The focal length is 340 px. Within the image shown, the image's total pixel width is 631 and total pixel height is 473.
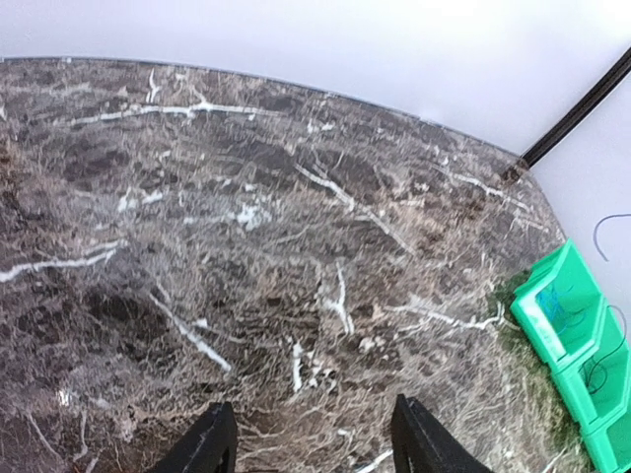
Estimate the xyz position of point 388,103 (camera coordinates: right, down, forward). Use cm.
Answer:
(14.6, -24.1, 56.5)

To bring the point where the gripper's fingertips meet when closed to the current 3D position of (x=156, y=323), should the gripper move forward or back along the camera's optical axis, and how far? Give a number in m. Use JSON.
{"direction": "forward", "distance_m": 0.139}

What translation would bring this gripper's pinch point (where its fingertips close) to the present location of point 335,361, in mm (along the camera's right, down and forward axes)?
(21, 50, 179)

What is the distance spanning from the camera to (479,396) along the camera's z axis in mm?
304

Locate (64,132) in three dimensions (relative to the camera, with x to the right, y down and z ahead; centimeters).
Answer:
(-25.3, -11.0, 27.8)

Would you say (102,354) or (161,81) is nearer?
(102,354)

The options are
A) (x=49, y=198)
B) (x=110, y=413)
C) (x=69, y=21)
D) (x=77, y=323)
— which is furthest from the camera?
(x=69, y=21)

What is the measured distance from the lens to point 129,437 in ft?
0.59

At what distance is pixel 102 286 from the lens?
227 mm

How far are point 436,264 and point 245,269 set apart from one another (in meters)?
0.23

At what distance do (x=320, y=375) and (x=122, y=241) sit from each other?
0.20 m

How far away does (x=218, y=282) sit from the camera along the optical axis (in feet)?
0.88

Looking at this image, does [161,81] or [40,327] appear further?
[161,81]

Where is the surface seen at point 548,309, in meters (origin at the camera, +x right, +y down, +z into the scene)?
(0.376, 0.112, 0.427)

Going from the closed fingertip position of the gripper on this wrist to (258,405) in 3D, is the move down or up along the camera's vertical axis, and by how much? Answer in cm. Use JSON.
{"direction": "down", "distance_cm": 7.1}

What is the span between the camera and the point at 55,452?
0.15 meters

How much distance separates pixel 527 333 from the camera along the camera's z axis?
371 millimetres

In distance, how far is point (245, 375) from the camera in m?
0.24

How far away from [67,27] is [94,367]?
0.43m

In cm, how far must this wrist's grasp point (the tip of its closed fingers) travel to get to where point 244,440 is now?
15.7

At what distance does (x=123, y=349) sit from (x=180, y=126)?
0.24m

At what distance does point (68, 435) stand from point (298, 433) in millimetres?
169

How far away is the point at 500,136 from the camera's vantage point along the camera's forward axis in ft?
2.25

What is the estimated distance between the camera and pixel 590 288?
403 millimetres

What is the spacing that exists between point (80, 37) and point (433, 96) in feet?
1.95

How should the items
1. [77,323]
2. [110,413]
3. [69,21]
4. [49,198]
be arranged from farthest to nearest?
[69,21] → [49,198] → [77,323] → [110,413]

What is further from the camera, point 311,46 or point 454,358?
point 311,46
